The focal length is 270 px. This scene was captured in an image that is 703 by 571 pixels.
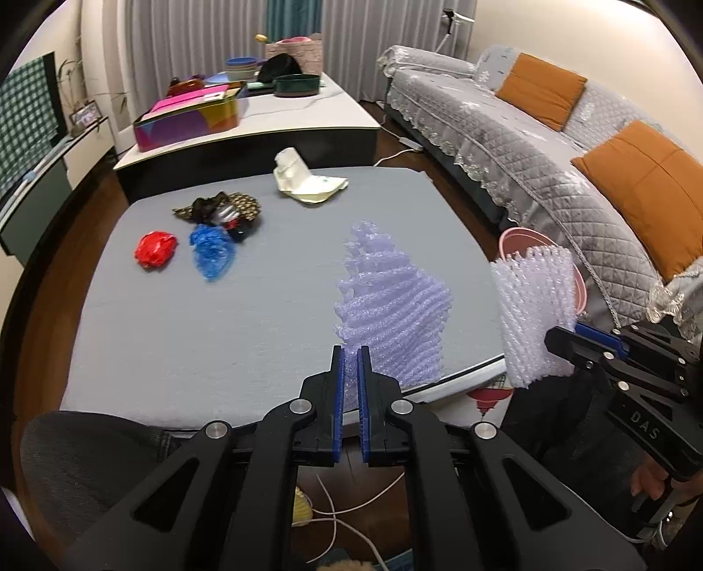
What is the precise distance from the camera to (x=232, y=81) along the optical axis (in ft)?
2.270

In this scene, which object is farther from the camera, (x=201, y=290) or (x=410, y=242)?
(x=410, y=242)

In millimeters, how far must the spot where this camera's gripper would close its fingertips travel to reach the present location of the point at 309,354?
175

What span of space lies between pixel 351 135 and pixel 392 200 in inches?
6.50

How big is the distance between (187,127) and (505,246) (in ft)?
2.414

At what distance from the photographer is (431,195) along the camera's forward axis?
512 millimetres

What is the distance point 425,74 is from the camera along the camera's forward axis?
1.267m

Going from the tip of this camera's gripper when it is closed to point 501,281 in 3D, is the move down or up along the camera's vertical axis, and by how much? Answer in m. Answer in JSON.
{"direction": "up", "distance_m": 0.038}

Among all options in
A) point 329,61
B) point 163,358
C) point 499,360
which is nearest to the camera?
point 163,358

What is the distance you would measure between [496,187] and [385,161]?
60.2cm

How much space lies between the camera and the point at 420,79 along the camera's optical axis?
113.1 centimetres

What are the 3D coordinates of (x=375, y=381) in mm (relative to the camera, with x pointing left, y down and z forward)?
(-8, 34, 91)

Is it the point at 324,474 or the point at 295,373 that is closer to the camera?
the point at 295,373

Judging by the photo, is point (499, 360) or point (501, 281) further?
point (499, 360)

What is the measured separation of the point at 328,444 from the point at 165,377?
0.956ft

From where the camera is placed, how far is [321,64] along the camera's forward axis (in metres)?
0.775

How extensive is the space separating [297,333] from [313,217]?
21.0cm

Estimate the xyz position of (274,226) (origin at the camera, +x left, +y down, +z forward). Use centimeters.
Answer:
(12.5, -9.6, 41.4)

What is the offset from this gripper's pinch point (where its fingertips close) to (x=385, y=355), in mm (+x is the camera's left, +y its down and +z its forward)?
(-18, 2, 11)

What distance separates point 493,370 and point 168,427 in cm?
39.2

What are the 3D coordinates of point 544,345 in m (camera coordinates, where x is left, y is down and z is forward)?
(-0.125, 0.038, 0.141)

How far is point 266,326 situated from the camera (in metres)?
0.309

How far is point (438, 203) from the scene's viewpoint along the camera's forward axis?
0.496m

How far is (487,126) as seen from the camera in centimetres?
77.5

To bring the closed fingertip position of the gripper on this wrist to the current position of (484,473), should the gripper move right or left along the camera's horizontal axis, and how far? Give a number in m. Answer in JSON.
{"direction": "right", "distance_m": 0.032}

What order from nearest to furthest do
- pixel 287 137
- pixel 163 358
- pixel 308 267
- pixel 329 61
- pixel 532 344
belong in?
pixel 532 344, pixel 163 358, pixel 308 267, pixel 287 137, pixel 329 61

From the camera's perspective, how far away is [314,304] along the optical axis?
334mm
